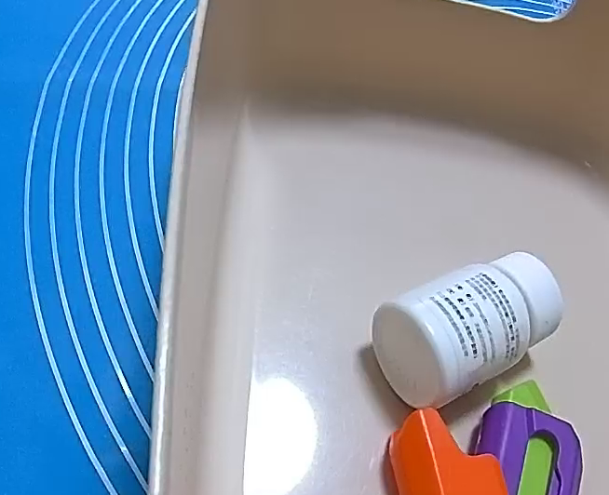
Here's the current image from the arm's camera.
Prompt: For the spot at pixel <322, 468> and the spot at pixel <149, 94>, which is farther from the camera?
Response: The spot at pixel <149, 94>.

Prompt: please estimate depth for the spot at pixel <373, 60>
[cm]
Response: Around 28.9 cm.

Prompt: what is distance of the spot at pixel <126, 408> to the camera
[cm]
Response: Around 21.2 cm.

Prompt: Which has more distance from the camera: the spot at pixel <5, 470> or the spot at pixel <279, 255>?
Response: The spot at pixel <279, 255>.

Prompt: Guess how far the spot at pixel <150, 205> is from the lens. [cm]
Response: Around 25.9 cm.

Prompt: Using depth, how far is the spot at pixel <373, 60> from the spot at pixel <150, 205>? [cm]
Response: Around 11.3 cm.

